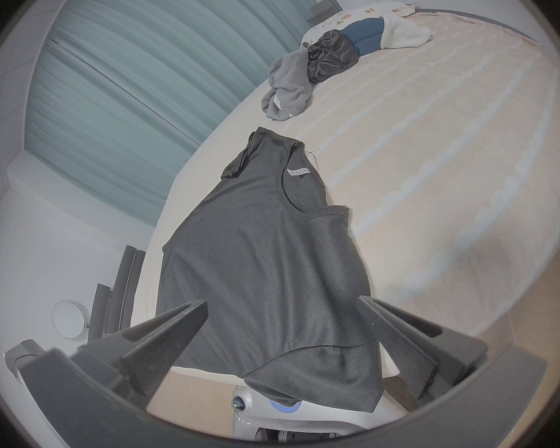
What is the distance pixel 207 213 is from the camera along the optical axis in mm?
412

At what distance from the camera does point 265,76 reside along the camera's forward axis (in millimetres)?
1143

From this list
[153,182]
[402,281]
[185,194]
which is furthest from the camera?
[153,182]

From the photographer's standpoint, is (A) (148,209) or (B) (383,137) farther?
(A) (148,209)

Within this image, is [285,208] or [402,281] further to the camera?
[285,208]

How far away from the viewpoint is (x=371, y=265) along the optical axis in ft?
0.47

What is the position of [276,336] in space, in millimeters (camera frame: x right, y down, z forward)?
(-3, 125, 163)

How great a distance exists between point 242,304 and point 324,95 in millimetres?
464

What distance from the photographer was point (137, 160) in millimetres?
1465

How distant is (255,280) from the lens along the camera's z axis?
21.9 centimetres

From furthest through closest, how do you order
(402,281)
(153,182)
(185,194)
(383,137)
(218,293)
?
(153,182) > (185,194) > (218,293) > (383,137) > (402,281)

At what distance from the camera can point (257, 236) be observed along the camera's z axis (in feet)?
0.83

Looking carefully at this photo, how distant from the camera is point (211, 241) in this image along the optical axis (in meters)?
0.34

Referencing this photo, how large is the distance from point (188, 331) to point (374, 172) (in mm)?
227

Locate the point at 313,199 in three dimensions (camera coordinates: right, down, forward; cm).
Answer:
(4.5, -3.2, 21.5)

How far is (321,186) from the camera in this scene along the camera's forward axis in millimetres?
217

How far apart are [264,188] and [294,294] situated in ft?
0.64

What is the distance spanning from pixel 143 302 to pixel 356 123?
0.95m

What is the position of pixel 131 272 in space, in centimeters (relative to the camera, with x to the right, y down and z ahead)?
(-188.1, 61.9, 158.7)

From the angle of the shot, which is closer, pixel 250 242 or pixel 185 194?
pixel 250 242

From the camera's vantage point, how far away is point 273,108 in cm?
39.7

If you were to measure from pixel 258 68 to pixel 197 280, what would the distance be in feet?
5.45

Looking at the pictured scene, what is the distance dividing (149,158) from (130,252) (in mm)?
1262
